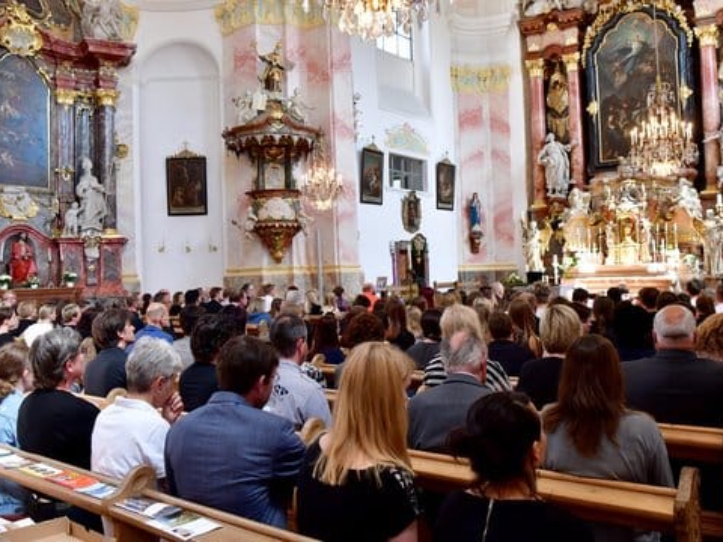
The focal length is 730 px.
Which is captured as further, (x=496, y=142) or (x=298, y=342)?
(x=496, y=142)

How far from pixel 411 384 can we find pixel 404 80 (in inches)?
588

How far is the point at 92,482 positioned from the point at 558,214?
690 inches

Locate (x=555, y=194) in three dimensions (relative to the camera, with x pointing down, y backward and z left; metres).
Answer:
(-1.98, -18.89, -5.04)

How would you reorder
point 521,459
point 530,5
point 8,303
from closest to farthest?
point 521,459 < point 8,303 < point 530,5

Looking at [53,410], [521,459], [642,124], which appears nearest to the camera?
[521,459]

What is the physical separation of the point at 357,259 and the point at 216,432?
42.7 feet

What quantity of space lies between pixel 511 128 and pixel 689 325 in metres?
17.6

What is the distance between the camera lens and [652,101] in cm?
1556

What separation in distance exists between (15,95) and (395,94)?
8477 millimetres

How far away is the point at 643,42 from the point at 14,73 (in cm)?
1449

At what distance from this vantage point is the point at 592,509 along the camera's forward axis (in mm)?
2275

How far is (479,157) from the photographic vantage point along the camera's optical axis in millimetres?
19964

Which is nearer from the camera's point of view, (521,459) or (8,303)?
(521,459)

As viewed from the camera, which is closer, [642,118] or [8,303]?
[8,303]

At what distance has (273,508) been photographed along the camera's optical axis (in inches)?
102

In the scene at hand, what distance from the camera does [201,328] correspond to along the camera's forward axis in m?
4.00

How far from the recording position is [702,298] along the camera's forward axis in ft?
19.9

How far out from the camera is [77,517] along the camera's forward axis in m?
3.22

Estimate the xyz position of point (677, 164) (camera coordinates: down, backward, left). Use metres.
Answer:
(-2.36, -16.07, -7.00)

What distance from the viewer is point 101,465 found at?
9.82 ft

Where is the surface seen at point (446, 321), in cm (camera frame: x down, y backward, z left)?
(26, -378, -44)

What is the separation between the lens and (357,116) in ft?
53.1
